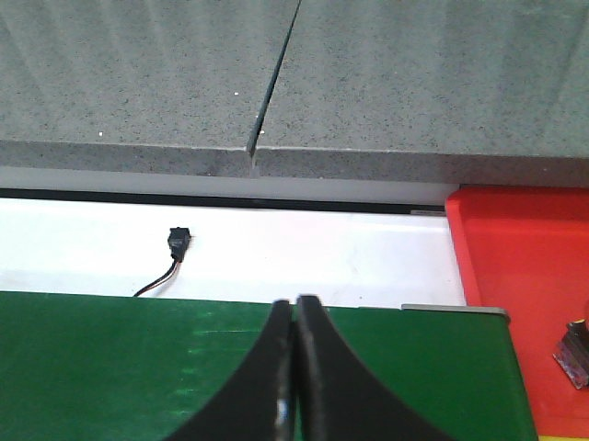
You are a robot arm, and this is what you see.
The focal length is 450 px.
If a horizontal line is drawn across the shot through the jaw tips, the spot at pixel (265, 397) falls below it.
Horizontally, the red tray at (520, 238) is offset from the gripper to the right.
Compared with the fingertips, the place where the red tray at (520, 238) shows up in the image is higher.
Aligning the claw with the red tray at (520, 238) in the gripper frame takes 23.7 centimeters right and 12.7 centimeters down.
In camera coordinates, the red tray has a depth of 48.4 centimeters.
